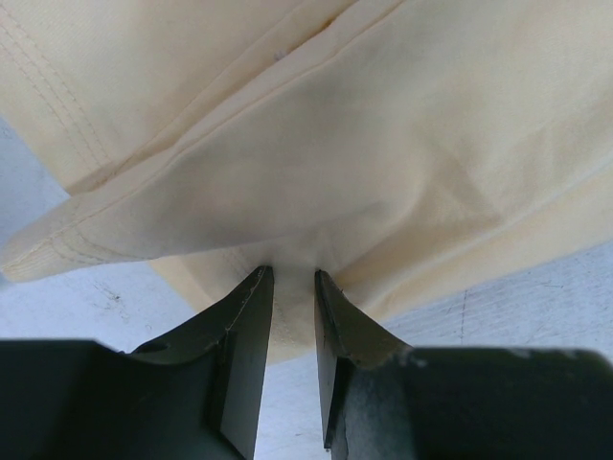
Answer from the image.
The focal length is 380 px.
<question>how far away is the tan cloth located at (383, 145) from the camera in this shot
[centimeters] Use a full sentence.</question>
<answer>The distance from the camera to the tan cloth located at (383, 145) is 11.2 cm.</answer>
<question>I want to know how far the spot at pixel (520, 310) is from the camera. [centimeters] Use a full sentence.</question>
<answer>In this image, the depth of the spot at pixel (520, 310) is roughly 16.8 cm.</answer>
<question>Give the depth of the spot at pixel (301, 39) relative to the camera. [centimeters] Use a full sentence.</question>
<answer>The spot at pixel (301, 39) appears at a camera distance of 9.7 cm.</answer>
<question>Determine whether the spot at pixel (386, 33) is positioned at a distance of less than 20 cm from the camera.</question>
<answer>yes</answer>
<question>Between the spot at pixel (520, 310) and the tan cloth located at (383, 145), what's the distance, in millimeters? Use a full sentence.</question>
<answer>The distance of the spot at pixel (520, 310) from the tan cloth located at (383, 145) is about 110 mm.</answer>
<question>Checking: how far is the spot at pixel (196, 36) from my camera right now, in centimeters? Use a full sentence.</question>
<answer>The spot at pixel (196, 36) lies at roughly 9.6 cm from the camera.</answer>
